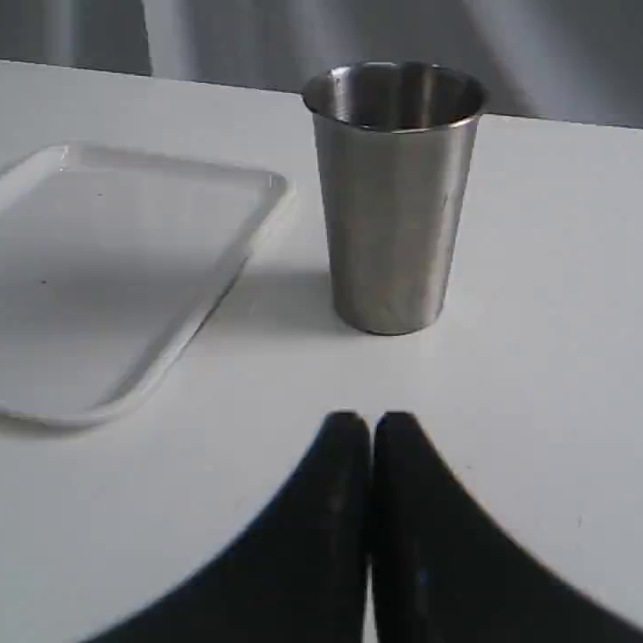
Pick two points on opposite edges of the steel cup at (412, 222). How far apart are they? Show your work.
Actual size ~ 14.1 cm
Edge pixels: (389, 62), (428, 325)
Size in pixels = sqrt((428 - 389)**2 + (325 - 62)**2) = 266 px
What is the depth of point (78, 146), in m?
0.594
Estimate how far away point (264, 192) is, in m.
0.558
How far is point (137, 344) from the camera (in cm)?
41.0
